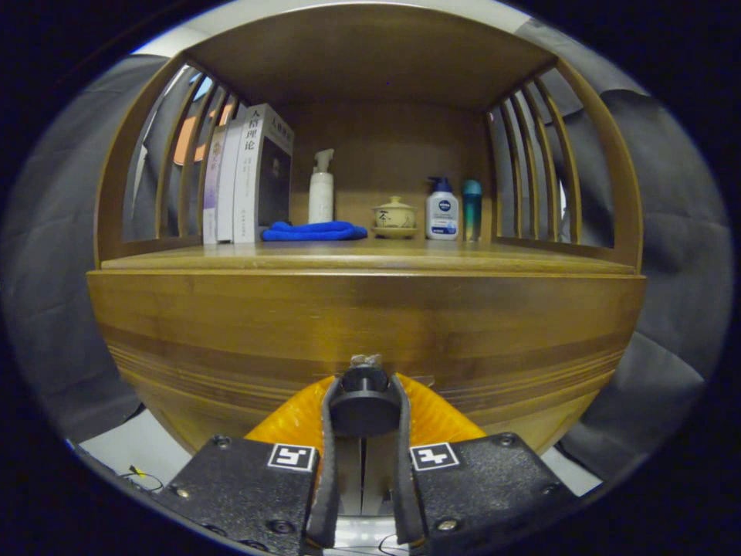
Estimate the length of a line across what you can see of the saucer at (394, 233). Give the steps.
True size ≈ 7.0 cm
Edges: (374, 232), (416, 232)
Size in the image = 416 - 374 = 42 px
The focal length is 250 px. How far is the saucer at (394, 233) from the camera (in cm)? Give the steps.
Depth = focal length * true size / size in the image = 250 * 7.0 / 42 = 41.7 cm
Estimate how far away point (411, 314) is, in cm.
12.6
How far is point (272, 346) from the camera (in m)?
0.130
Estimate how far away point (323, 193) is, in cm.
41.7
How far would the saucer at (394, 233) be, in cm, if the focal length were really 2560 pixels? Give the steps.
Depth = focal length * true size / size in the image = 2560 * 7.0 / 42 = 426.7 cm
